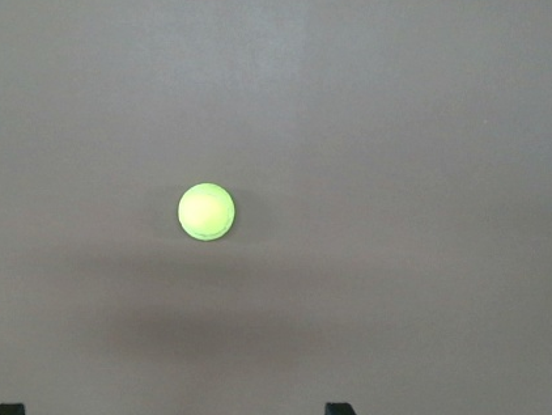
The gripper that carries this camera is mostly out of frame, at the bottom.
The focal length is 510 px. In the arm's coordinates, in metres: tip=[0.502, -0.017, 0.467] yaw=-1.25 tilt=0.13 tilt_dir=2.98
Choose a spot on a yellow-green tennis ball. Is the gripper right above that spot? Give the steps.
Yellow-green tennis ball: pixel (207, 206)
Going straight down, the gripper lands at: (222, 201)
Gap right in the picture ≈ -0.017 m
Gap up in the picture ≈ -0.004 m
Picture right, in the arm's axes = (cos(yaw), sin(yaw)) = (cos(-1.25), sin(-1.25)) = (0.315, -0.949)
Picture up, in the arm's axes = (-sin(yaw), cos(yaw)) = (0.949, 0.315)
Move = gap right × picture right + gap up × picture up = -0.017 × (0.315, -0.949) + (-0.004) × (0.949, 0.315) = (-0.009, 0.015) m
Target = tip + move = (0.502, -0.017) + (-0.009, 0.015) = (0.493, -0.002) m
Length of the move = √((-0.009)² + 0.015²) = 0.017 m
Lined up (within 0.02 m)? 0.017 < 0.02, so yes
